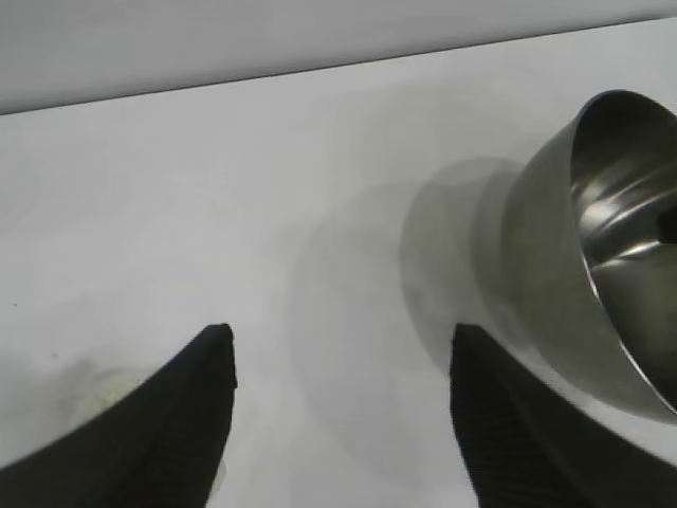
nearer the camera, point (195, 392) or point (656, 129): point (195, 392)
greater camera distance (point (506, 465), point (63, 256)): point (63, 256)
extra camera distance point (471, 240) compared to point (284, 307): 8.5 centimetres
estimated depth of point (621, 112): 36.8 centimetres
